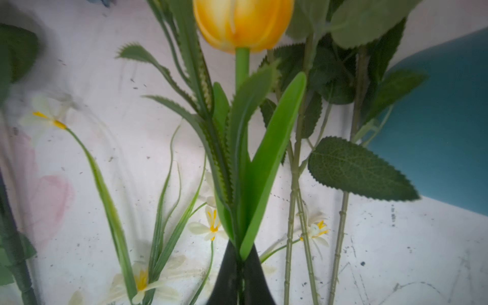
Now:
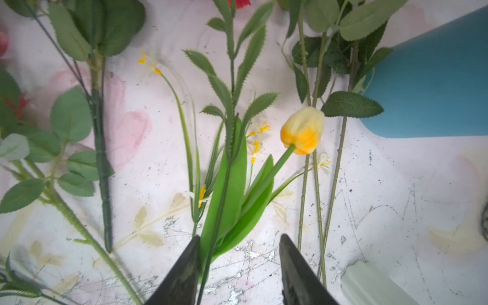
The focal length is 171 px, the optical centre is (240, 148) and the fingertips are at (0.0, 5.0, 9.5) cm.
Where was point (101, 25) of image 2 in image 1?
out of view
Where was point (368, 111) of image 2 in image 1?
[388, 188]
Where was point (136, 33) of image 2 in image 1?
[26, 73]
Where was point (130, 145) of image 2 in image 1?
[50, 217]
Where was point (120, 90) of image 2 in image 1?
[28, 150]
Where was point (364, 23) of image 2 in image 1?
[376, 12]
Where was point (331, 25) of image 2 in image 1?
[314, 25]
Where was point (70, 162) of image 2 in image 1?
out of view
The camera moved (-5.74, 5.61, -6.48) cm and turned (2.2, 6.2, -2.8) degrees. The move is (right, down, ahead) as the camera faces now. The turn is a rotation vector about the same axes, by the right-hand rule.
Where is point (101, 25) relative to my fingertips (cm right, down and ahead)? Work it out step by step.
In image 1: out of view, so can't triangulate
Depth ~ 15.2 cm
Right of the camera ~ -12.3 cm
Down from the camera ~ -10.3 cm
Offset = (right, down, depth) - fingertips = (-12.3, -10.3, 15.2) - (0.0, 5.0, 9.5) = (-12.3, -15.3, 5.7) cm
Between the fingers? no
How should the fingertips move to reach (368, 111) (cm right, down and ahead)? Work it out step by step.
In image 1: (388, 188)
Lens distortion: small
Corrected for the turn = (388, 188) rotated by (-2.2, -6.2, 2.8) degrees = (357, 198)
Disparity in y = 198 - 111 = 87 px
Pixels from centre = 198 - 148 = 50 px
Depth = (focal length * move down - pixels from centre * move ahead) / disparity = (171 * 5.61 - 50 * (-6.48)) / 87 = (959.31 - (-324)) / 87 = 1283.31 / 87 = 14.8 cm
Right of the camera ~ 11.1 cm
Down from the camera ~ -3.0 cm
Offset = (right, down, depth) - fingertips = (11.1, -3.0, 14.8) - (0.0, 5.0, 9.5) = (11.1, -8.0, 5.3) cm
Between the fingers? no
